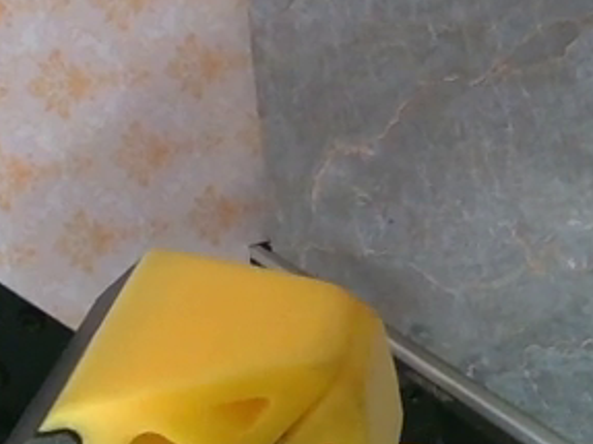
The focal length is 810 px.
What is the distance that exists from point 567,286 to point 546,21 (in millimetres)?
126

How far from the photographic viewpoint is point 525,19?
37.7cm

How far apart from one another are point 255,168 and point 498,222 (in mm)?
384

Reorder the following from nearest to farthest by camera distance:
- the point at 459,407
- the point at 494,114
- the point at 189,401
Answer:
1. the point at 189,401
2. the point at 494,114
3. the point at 459,407

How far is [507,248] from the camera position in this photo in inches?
16.89

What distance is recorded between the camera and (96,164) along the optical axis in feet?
2.349

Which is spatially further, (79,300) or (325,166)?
(79,300)

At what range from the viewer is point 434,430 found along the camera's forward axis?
19.96 inches

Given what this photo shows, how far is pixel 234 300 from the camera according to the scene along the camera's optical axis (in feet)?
0.355

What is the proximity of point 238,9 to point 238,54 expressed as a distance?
4.2cm

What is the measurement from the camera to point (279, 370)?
0.320ft

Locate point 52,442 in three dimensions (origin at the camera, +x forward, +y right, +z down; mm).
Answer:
(101, -30, 28)

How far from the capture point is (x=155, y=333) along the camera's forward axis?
107 mm

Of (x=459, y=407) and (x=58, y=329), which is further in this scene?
(x=459, y=407)

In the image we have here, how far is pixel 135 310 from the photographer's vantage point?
0.364 feet

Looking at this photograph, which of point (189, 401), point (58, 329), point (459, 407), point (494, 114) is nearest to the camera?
point (189, 401)

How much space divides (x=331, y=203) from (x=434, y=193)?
5.67 inches

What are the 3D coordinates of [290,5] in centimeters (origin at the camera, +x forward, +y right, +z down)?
(60.5, -0.5, -16.5)

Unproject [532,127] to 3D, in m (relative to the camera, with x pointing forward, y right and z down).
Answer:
(0.391, 0.114, -0.046)

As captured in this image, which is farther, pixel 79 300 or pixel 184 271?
pixel 79 300

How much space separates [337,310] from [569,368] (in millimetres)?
334

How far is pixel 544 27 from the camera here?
0.369 m

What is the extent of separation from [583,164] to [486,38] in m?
0.086
